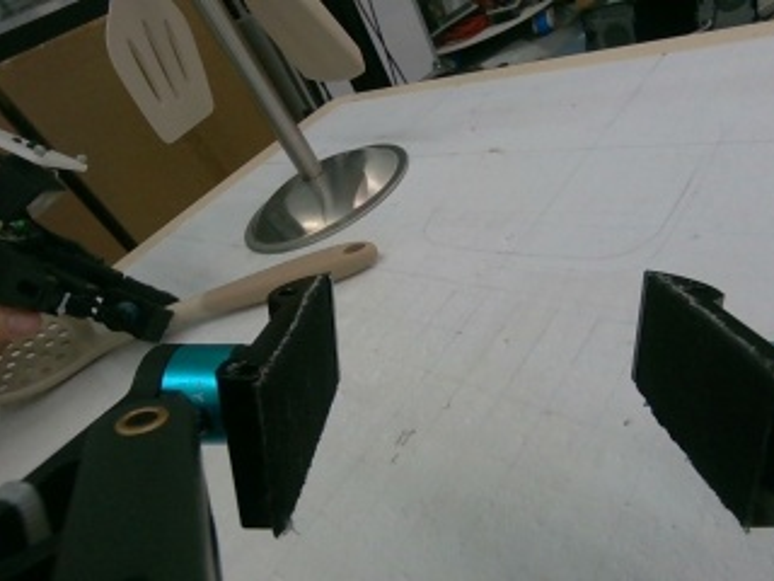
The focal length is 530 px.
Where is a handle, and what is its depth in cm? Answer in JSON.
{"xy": [344, 260], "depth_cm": 31.1}
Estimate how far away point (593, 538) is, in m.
0.151
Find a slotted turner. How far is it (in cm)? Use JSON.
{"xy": [148, 39], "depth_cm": 36.4}
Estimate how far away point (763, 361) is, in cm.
6.8
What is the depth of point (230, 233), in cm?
45.6
